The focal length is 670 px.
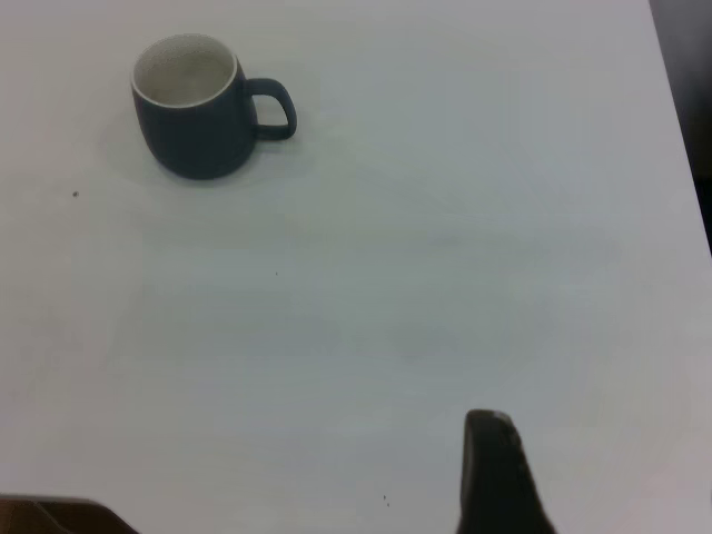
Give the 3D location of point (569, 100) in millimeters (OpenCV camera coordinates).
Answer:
(195, -153, 607)

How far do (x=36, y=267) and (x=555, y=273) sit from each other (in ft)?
1.317

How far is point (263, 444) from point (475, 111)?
0.340 meters

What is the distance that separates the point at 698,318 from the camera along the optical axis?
50.8cm

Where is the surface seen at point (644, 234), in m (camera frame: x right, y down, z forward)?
(0.234, -0.031, 0.542)

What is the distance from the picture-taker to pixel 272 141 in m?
0.585

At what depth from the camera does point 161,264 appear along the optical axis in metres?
0.529

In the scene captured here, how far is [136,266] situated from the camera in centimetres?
52.7

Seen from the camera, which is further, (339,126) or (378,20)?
(378,20)

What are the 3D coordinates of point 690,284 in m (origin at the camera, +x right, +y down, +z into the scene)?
(0.260, 0.009, 0.522)

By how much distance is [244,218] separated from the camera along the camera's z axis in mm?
549

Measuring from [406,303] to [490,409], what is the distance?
0.099 metres

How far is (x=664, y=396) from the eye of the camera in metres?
0.480

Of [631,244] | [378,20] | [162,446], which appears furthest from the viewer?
[378,20]

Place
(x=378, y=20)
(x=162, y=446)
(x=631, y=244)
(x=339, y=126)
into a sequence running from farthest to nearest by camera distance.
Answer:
(x=378, y=20) > (x=339, y=126) > (x=631, y=244) > (x=162, y=446)

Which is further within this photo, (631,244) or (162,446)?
(631,244)

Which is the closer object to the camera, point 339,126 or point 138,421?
point 138,421

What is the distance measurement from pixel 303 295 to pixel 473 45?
0.302 metres

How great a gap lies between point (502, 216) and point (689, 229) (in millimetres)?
147

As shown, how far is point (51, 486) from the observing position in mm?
450

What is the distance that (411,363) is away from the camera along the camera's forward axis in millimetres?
491

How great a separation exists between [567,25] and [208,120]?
36.5cm

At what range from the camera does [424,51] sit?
2.082ft
